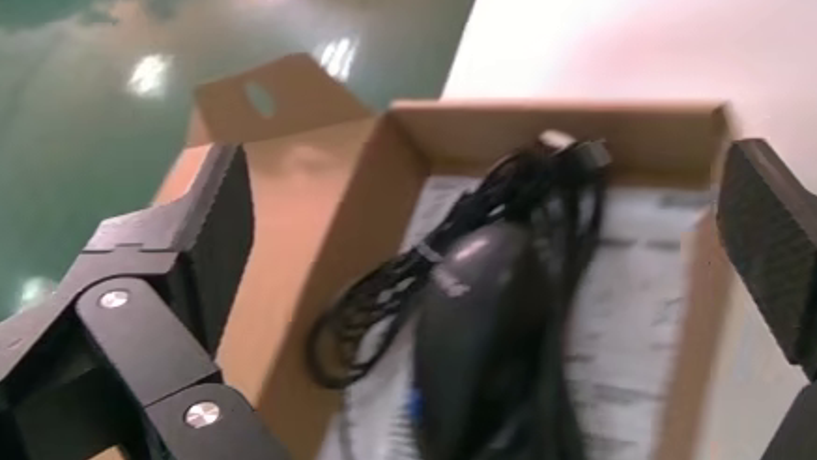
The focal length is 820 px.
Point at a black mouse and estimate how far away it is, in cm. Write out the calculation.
Pixel: (483, 298)
Opposite edges: (416, 337), (536, 366)
Apparent span = sqrt((536 - 416)^2 + (366 - 337)^2) = 123 px
True span: about 4.9 cm
Depth = focal length * true span / apparent span = 820 * 4.9 / 123 = 32.7 cm
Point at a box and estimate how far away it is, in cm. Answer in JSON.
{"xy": [341, 158], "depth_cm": 42.5}
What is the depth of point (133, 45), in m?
2.25
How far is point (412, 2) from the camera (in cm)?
176.5
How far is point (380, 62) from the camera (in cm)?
170.6
